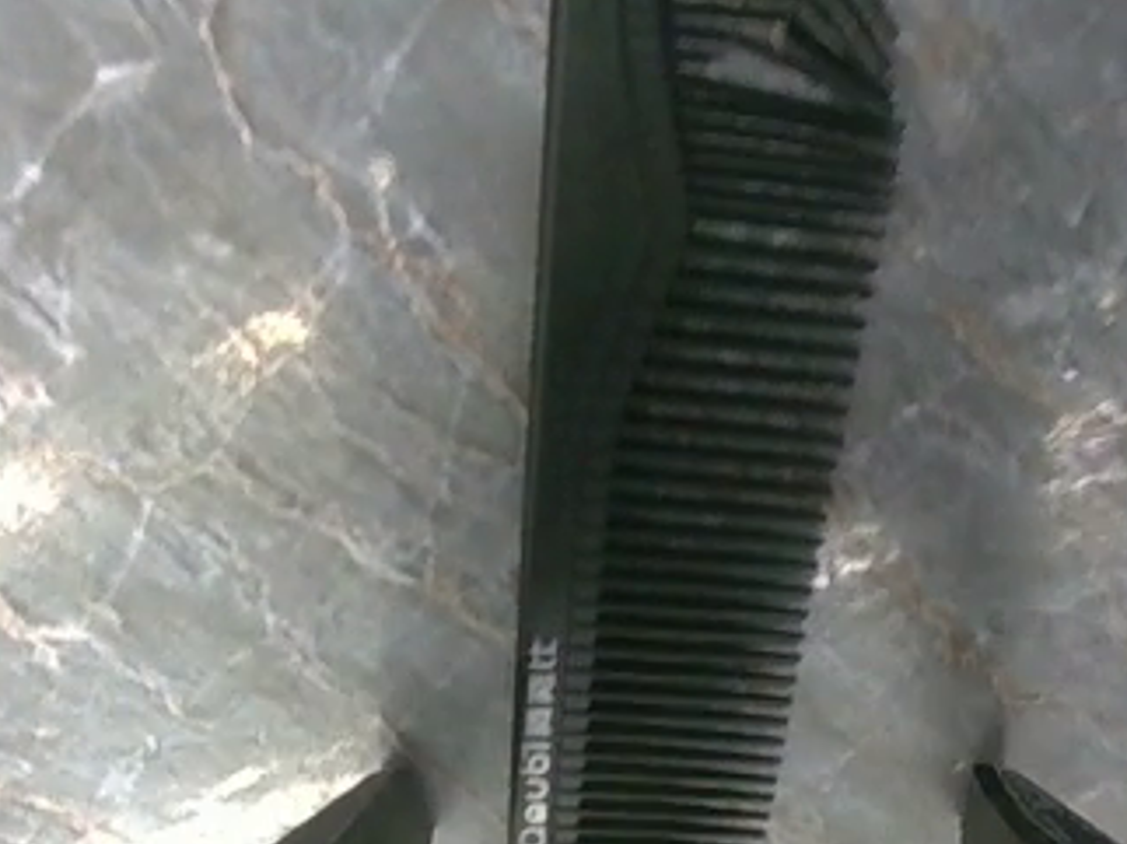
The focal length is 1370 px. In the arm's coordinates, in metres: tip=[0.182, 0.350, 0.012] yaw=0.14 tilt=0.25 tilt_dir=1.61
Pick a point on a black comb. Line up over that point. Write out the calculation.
Black comb: pixel (722, 106)
Going straight down, the gripper lands at: (693, 786)
Error right in the image ≈ 0.003 m
Error up in the image ≈ 0.074 m
Image right, in the arm's axes = (cos(yaw), sin(yaw)) = (cos(0.14), sin(0.14)) = (0.990, 0.140)
Image up, in the arm's axes = (-sin(yaw), cos(yaw)) = (-0.140, 0.990)
Move = error right * image right + error up * image up = 0.003 * (0.990, 0.140) + 0.074 * (-0.140, 0.990) = (-0.007, 0.074) m
Goal = tip + move = (0.182, 0.350) + (-0.007, 0.074) = (0.175, 0.424) m
Length of the move = sqrt((-0.007)^2 + 0.074^2) = 0.074 m
Lined up before moving (within 0.02 m)? 0.074 >= 0.02, so no
